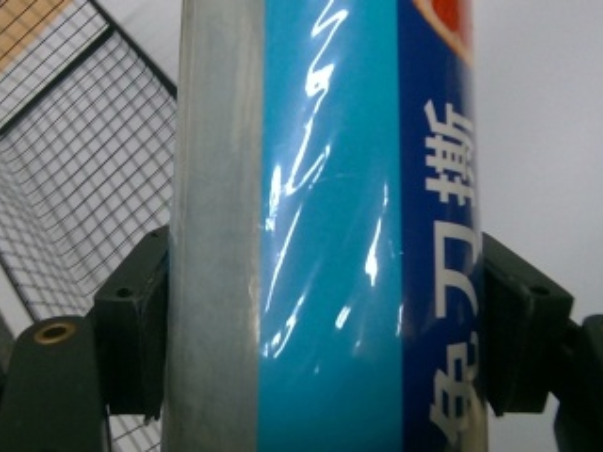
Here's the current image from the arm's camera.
Q: How far away does pixel (526, 194) sit from the point where this was shot?
A: approximately 10.2 inches
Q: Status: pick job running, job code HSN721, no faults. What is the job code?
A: The job code is HSN721.
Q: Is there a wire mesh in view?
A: Yes, there is a dark wire mesh on the left.
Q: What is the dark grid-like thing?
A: A wire mesh, like a basket's side.
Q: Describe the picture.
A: A black gripper holds a shiny plastic-wrapped roll with grey, light blue and dark blue areas and white Chinese characters, with a wire mesh on the left and a pale surface behind.
Q: What is the depth value of the tube at (323, 226)?
A: approximately 2.4 inches
Q: How far into the scene is pixel (549, 347), counting from the camera?
A: approximately 2.9 inches
